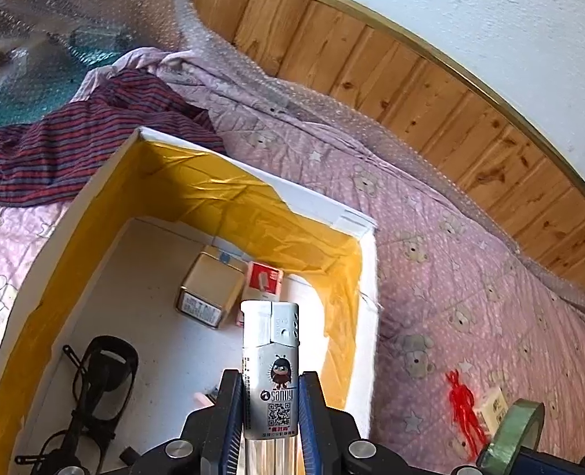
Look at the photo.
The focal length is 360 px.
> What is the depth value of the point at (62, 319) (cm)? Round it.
~24 centimetres
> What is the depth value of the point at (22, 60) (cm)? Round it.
~39 centimetres
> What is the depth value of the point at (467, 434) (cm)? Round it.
~35 centimetres
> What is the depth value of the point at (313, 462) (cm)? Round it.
~7 centimetres
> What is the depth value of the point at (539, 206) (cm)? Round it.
~57 centimetres
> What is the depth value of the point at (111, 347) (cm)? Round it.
~25 centimetres
